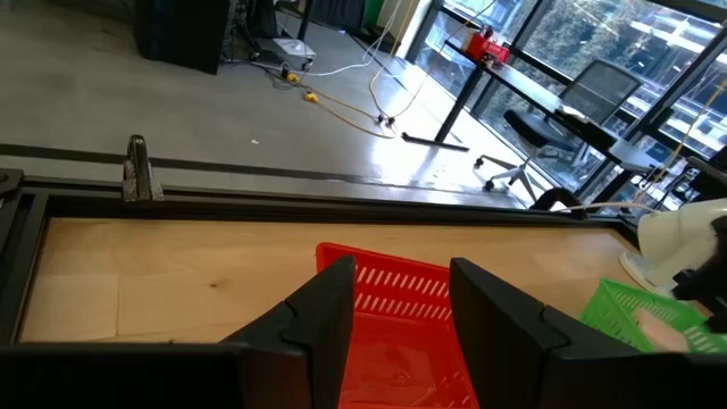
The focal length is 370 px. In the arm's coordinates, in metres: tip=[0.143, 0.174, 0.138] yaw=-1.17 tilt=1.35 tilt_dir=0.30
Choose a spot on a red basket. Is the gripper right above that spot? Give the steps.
Red basket: at (398, 307)
Spot straight below the gripper: below the picture
Offset right in the picture ≈ 0.078 m
Offset up in the picture ≈ 0.123 m
Picture right, in the arm's axes = (cos(yaw), sin(yaw)) = (cos(-1.17), sin(-1.17)) = (0.390, -0.921)
Picture up, in the arm's axes = (-sin(yaw), cos(yaw)) = (0.921, 0.390)
Move = offset right * picture right + offset up * picture up = 0.078 * (0.390, -0.921) + 0.123 * (0.921, 0.390) = (0.144, -0.024) m
New position = tip + move = (0.143, 0.174) + (0.144, -0.024) = (0.287, 0.150) m
Length of the move = sqrt(0.144^2 + (-0.024)^2) = 0.146 m
Lined up (within 0.02 m)? 0.146 >= 0.02, so no
